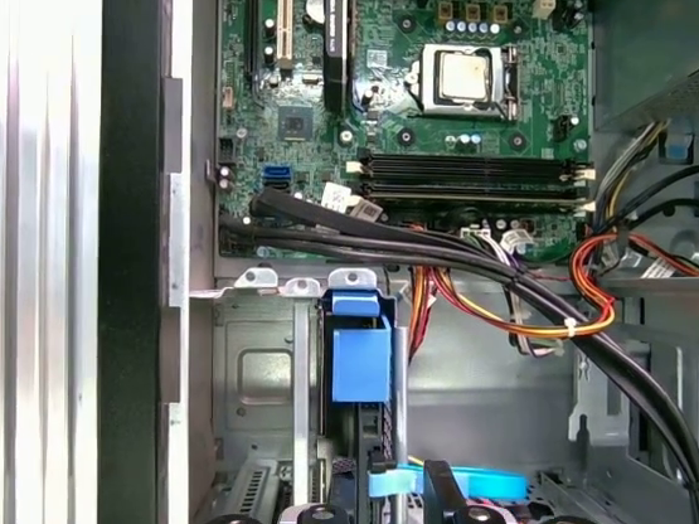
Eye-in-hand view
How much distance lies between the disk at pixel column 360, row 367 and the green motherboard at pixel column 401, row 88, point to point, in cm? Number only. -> 21.7
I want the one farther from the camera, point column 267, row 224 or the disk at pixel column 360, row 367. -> point column 267, row 224
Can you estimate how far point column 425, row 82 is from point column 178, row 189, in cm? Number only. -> 21.2
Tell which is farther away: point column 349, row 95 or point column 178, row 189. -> point column 349, row 95
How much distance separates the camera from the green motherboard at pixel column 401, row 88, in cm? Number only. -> 33.1
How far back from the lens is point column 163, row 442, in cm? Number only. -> 16.2
